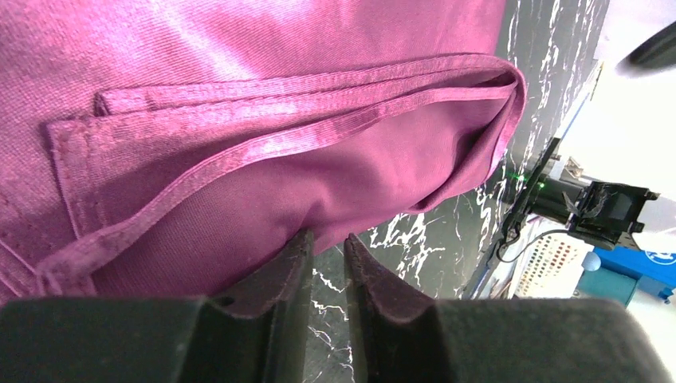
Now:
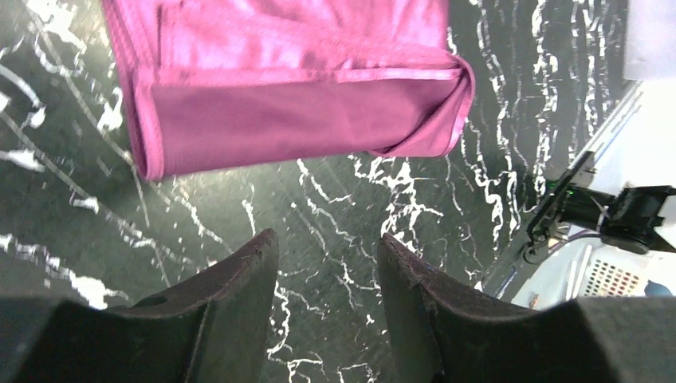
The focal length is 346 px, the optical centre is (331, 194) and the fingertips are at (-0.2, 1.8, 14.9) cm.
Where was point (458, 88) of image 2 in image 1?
[508, 105]
